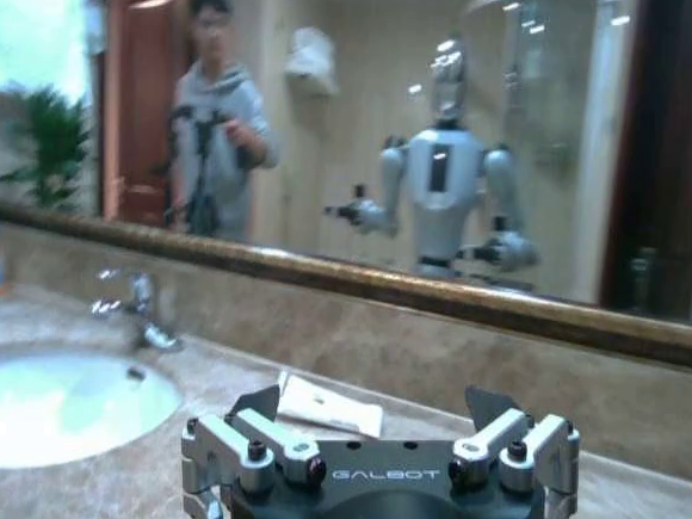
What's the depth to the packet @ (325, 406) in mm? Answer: 612mm
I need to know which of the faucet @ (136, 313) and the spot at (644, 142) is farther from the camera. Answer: The spot at (644, 142)
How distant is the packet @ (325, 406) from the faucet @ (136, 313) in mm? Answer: 429mm
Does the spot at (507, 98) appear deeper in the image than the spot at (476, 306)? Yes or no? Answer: Yes
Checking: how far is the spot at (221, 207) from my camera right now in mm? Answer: 1703mm
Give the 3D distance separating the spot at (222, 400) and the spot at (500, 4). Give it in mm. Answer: 2255mm
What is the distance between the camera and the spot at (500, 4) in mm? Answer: 2187mm
